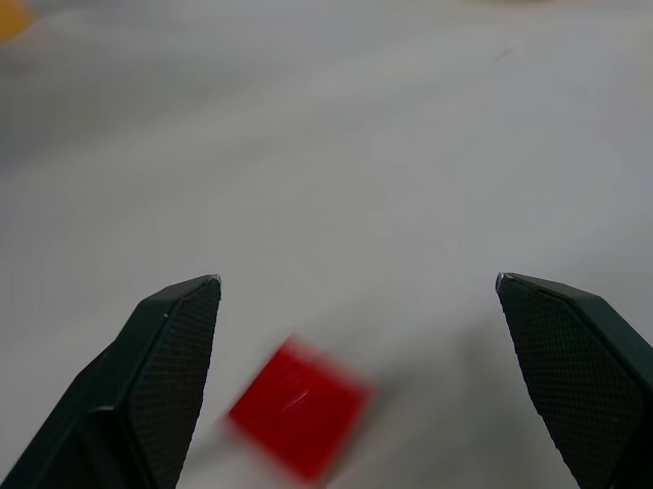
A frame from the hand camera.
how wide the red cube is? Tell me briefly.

Around 2.6 cm, I'd say.

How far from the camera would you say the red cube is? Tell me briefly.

Approximately 9.7 cm.

